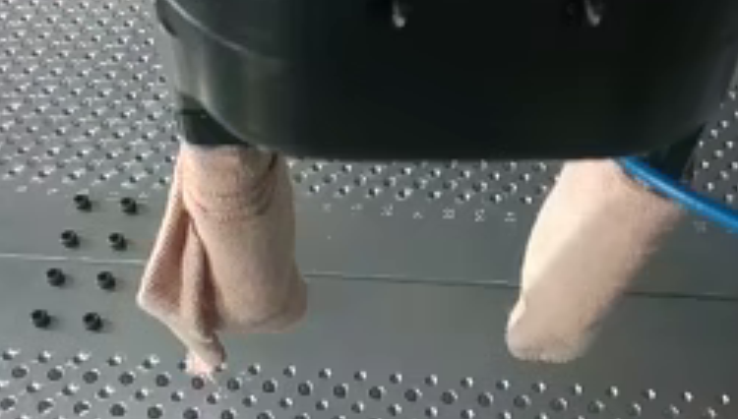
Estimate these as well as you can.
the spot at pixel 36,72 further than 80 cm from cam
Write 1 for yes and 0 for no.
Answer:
0
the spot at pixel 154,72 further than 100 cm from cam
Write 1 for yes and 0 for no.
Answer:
0
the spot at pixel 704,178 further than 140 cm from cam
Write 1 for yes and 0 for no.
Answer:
0
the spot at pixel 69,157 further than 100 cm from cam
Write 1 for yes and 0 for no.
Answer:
0
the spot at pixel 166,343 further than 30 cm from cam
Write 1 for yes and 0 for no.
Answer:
1
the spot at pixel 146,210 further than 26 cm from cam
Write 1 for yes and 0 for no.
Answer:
1
